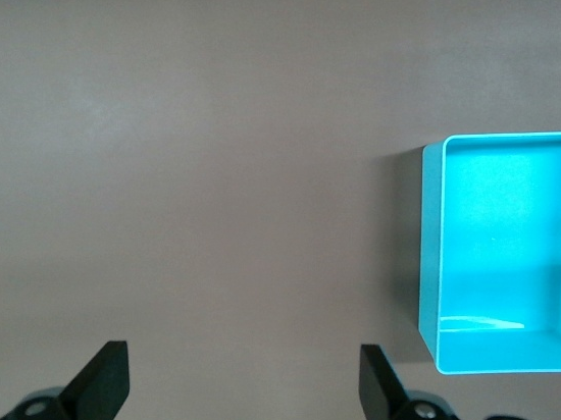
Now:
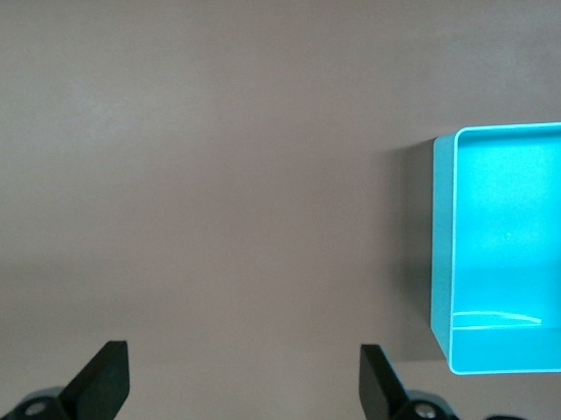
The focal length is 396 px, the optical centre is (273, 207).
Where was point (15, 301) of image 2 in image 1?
[8, 300]
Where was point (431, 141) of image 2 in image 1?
[421, 148]
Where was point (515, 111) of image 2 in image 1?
[500, 122]
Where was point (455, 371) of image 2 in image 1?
[442, 371]
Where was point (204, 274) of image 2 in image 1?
[198, 275]
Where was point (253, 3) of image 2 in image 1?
[252, 13]
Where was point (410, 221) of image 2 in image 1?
[400, 226]
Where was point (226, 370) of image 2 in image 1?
[218, 371]
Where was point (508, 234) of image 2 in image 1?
[493, 240]
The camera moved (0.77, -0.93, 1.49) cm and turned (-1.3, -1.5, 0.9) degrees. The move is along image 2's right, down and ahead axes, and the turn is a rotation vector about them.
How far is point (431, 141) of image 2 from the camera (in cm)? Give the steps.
Match in image 1: (421, 148)
Lens distortion: small
Corrected for the turn = (421, 148) rotated by (1.3, 1.5, -0.9) degrees = (432, 136)
Parallax in y = 136 - 141 = -5 px, too small to triangulate
Depth by eye: about 56.6 cm
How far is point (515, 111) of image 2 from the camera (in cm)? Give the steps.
Match in image 1: (500, 122)
Lens distortion: small
Corrected for the turn = (500, 122) rotated by (1.3, 1.5, -0.9) degrees = (514, 107)
Parallax in y = 107 - 111 = -4 px, too small to triangulate
Depth by eye: about 55.4 cm
